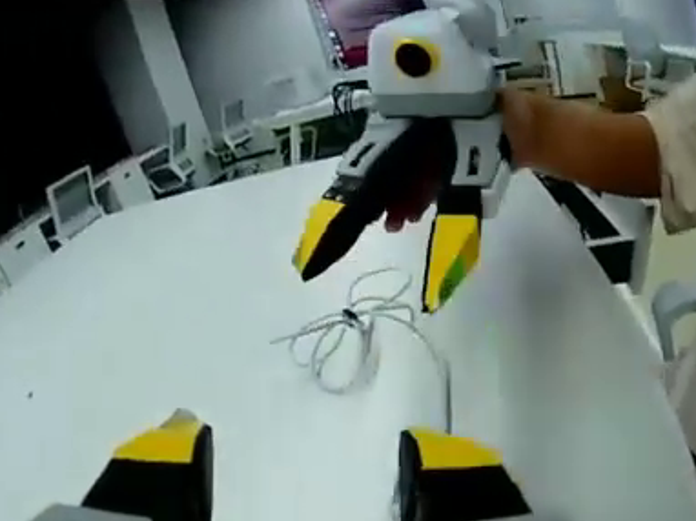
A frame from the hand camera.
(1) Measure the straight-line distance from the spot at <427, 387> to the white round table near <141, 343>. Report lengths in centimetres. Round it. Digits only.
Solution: 31
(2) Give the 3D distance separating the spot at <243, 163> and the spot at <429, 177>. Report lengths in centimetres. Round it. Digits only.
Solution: 412
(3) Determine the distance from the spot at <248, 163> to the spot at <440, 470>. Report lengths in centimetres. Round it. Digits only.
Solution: 424
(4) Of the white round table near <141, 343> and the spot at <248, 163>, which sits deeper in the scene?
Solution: spot at <248, 163>
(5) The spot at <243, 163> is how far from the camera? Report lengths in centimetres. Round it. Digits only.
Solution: 406
